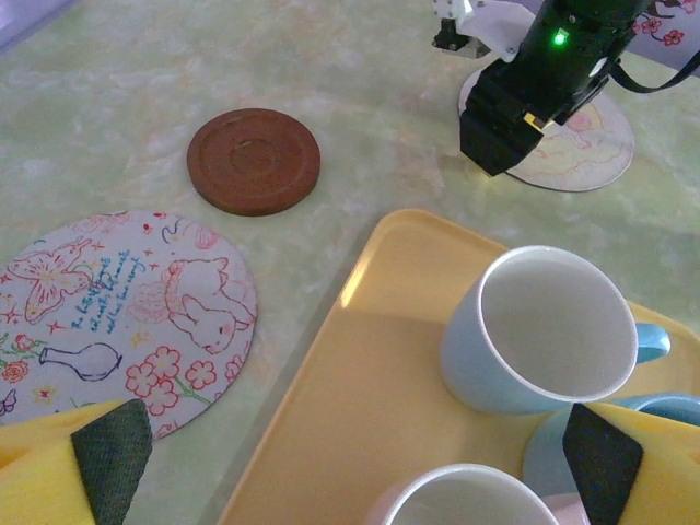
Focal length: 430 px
1. The brown round coaster at <254, 159> — how wide is it in reality? (Unit: mm)
Around 108 millimeters.
2. Which has the larger distance to the camera, the printed bunny coaster at <127, 305> or the brown round coaster at <254, 159>?
The brown round coaster.
3. Distance of the blue handle at <654, 341> from the lens? (Unit: mm)
Around 227 millimeters.
